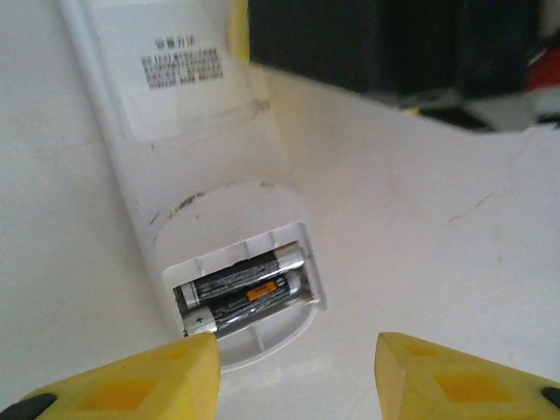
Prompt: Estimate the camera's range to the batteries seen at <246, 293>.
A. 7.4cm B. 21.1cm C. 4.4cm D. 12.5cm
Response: D.

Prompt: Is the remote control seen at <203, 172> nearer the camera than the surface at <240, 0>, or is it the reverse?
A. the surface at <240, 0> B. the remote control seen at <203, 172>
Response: A.

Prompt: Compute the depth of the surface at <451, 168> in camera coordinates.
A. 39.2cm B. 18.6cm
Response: B.

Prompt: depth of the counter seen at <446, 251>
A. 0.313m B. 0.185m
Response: B.

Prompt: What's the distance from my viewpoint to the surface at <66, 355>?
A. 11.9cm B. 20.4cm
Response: A.

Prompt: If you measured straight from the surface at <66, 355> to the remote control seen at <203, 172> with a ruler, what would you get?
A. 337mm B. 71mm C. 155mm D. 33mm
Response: B.

